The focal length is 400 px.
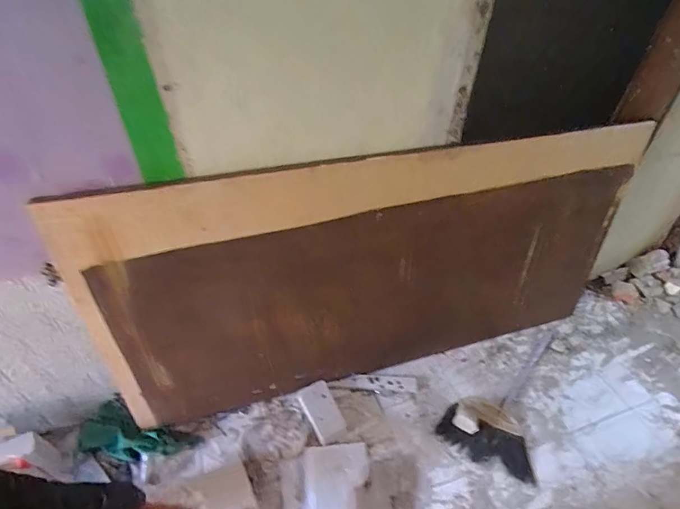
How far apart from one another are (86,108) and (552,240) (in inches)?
60.13

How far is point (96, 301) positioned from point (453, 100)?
1.119 metres

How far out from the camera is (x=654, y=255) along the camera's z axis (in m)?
2.007

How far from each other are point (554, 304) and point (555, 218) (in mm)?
459

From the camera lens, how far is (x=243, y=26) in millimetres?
634

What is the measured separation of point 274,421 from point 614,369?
1387mm

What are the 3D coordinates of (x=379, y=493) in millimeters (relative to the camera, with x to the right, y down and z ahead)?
(126, 757, 1258)

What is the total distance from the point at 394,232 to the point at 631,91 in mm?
1002

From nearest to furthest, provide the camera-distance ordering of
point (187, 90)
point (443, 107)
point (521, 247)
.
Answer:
point (187, 90) → point (443, 107) → point (521, 247)

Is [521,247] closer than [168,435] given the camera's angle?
No

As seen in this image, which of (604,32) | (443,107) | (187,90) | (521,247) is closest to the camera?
(187,90)

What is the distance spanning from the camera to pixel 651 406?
1.503 meters

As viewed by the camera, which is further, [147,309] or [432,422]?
[432,422]

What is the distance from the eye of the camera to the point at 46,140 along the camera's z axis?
0.792 metres

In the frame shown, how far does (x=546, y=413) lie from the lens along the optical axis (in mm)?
1475

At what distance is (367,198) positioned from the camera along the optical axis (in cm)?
113.7

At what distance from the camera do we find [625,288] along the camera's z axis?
1931mm

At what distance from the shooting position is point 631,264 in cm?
202.4

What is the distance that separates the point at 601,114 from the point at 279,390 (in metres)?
1.572

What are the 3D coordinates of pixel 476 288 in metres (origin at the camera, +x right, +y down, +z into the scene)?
(0.548, 0.137, 1.597)

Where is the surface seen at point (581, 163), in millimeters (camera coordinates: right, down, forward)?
(820, -309, 1345)

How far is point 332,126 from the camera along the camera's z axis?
4.149 ft

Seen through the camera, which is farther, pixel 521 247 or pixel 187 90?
pixel 521 247
